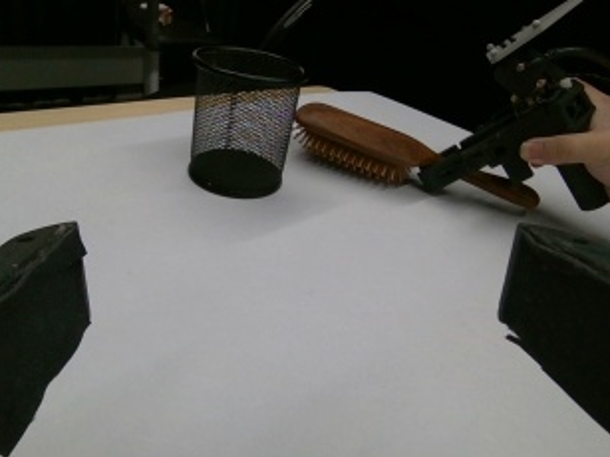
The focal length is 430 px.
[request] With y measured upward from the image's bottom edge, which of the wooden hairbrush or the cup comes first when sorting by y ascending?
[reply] the wooden hairbrush
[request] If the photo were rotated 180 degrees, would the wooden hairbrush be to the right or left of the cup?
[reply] left
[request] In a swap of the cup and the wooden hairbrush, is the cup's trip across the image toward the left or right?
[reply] right
